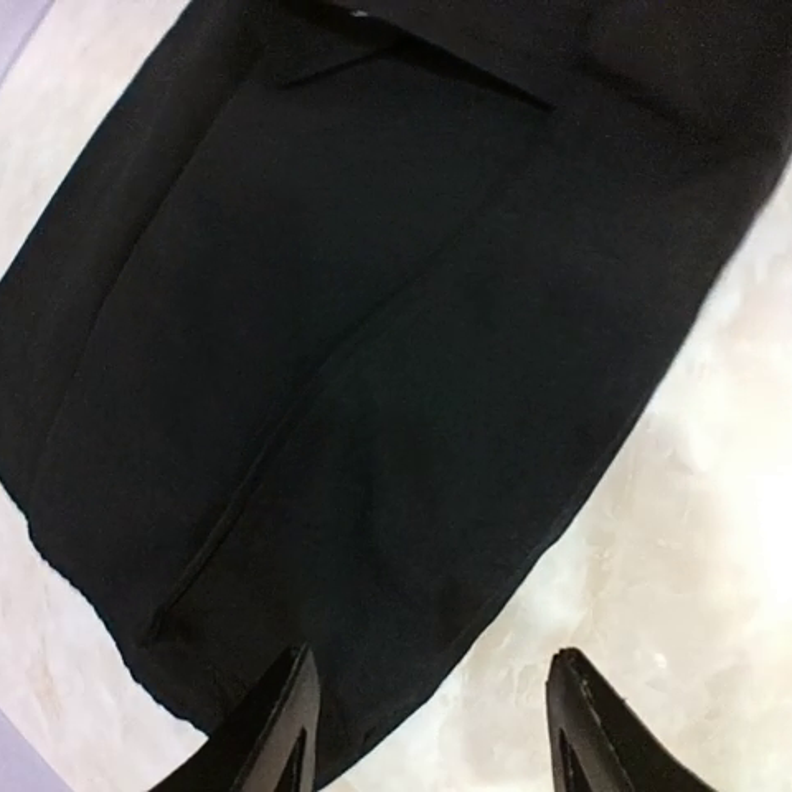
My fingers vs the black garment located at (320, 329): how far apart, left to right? From here, 44 millimeters to the left.
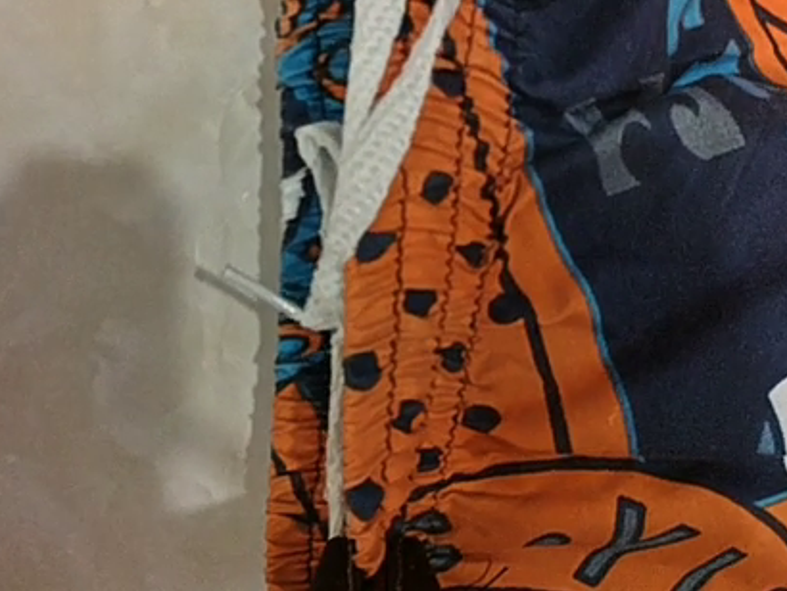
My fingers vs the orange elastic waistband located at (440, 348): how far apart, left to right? From here, 11 millimeters to the right.
